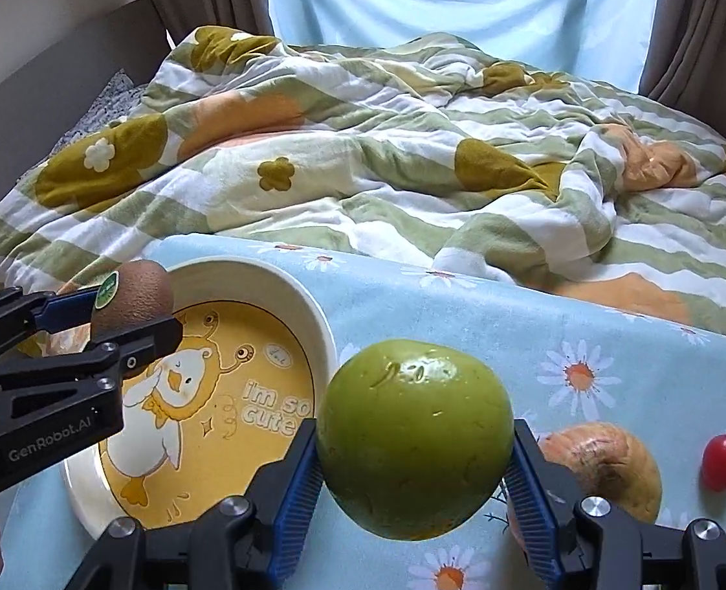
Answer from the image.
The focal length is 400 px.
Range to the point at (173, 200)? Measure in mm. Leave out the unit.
632
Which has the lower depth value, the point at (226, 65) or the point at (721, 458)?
point at (721, 458)
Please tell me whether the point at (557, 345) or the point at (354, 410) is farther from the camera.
point at (557, 345)
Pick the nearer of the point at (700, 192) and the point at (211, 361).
point at (211, 361)
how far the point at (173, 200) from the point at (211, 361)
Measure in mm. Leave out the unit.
500
